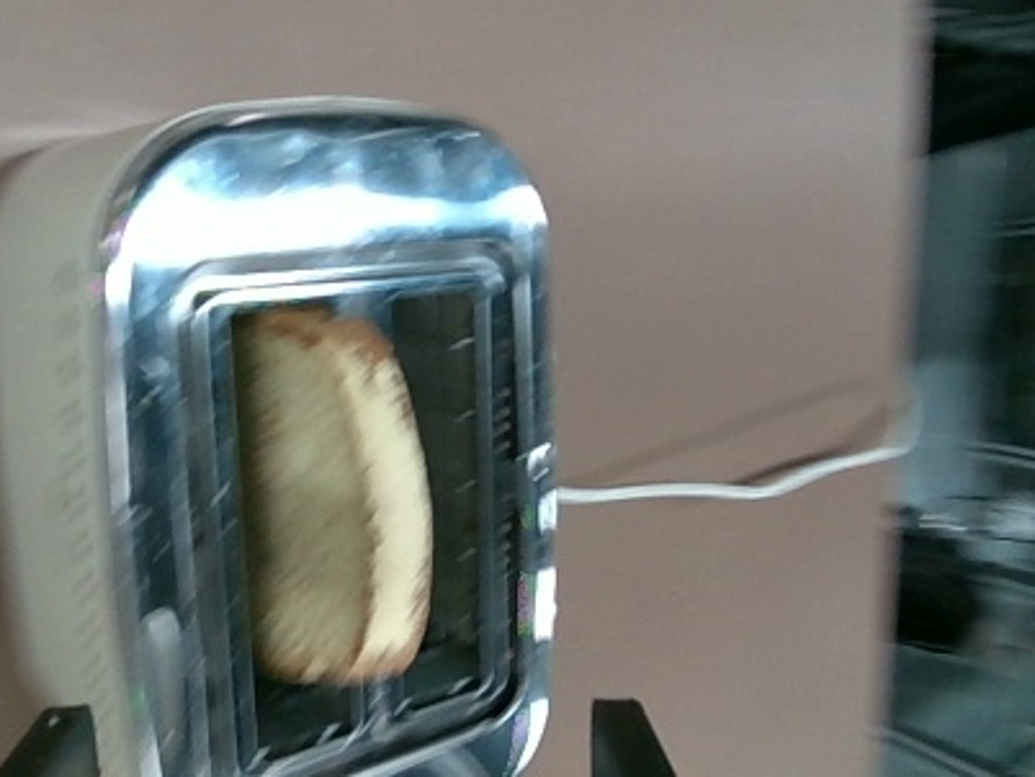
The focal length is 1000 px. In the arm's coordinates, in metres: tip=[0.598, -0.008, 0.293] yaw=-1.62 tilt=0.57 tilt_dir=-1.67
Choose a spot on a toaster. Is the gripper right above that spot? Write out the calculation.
Toaster: pixel (57, 443)
Spot straight below the gripper: (123, 543)
Gap right in the picture ~ -0.003 m
Gap up in the picture ~ 0.019 m
Picture right, in the arm's axes = (cos(yaw), sin(yaw)) = (cos(-1.62), sin(-1.62)) = (-0.049, -0.999)
Picture up, in the arm's axes = (-sin(yaw), cos(yaw)) = (0.999, -0.049)
Move = gap right * picture right + gap up * picture up = -0.003 * (-0.049, -0.999) + 0.019 * (0.999, -0.049) = (0.019, 0.002) m
Goal = tip + move = (0.598, -0.008) + (0.019, 0.002) = (0.617, -0.006) m
Distance to move = sqrt(0.019**2 + 0.002**2) = 0.019 m
Lined up (within 0.02 m)? 0.019 < 0.02, so yes
